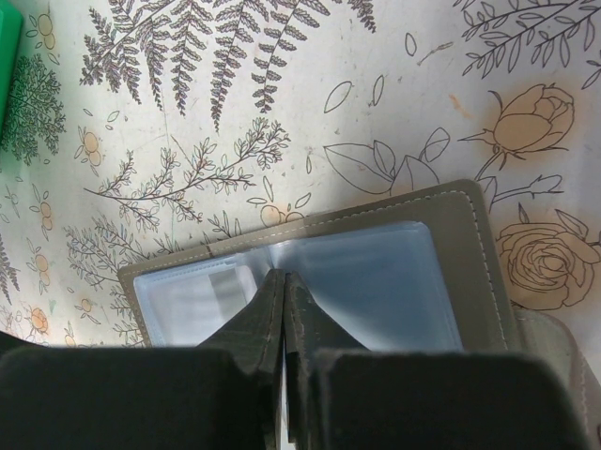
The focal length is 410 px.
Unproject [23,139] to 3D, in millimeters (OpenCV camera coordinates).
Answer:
(-154, -48, 219)

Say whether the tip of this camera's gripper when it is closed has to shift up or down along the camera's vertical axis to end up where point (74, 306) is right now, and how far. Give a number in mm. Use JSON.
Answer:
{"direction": "down", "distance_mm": 27}

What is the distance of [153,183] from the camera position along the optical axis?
0.178 m

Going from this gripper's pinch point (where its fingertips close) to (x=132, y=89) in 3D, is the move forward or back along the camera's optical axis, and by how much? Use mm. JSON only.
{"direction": "forward", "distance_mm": 23}

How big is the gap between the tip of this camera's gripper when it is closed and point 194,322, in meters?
0.053

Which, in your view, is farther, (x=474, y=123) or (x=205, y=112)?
(x=205, y=112)

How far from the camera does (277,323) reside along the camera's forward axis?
9.3cm

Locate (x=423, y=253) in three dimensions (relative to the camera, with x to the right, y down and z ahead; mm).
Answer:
(38, 9, 129)

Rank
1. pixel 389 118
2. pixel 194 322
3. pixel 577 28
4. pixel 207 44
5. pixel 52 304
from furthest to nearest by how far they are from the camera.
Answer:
pixel 52 304 > pixel 194 322 > pixel 207 44 > pixel 389 118 > pixel 577 28

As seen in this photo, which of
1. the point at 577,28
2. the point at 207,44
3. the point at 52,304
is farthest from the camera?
the point at 52,304

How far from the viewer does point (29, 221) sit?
0.767 ft

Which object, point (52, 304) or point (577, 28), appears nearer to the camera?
point (577, 28)

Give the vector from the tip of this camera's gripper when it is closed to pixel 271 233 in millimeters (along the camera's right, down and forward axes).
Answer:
(-5, -17, 5)

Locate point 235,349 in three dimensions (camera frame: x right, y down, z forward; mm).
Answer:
(-13, 24, 77)

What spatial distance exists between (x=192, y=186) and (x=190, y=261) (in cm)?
3.4

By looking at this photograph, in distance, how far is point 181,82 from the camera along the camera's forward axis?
0.159 meters

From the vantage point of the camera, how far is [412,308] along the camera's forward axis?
0.440 feet

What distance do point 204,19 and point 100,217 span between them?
0.364ft

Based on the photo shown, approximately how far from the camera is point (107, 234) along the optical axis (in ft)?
0.661

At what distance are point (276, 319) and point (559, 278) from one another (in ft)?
0.260

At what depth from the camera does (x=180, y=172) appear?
16.9 cm

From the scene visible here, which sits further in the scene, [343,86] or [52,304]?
[52,304]

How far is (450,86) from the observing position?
116 mm

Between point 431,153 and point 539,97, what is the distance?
1.18 inches

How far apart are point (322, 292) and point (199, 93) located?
0.292 feet

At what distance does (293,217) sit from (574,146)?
86 mm

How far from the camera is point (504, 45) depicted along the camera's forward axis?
107 mm
